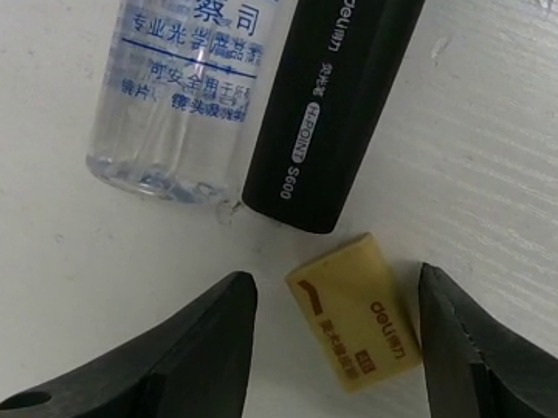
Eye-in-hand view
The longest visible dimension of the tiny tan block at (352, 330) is 3.2 cm.
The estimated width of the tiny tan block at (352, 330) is 2.2 cm.
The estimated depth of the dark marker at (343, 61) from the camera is 13.3 cm.
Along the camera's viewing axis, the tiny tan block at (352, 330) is 14.3 cm out.
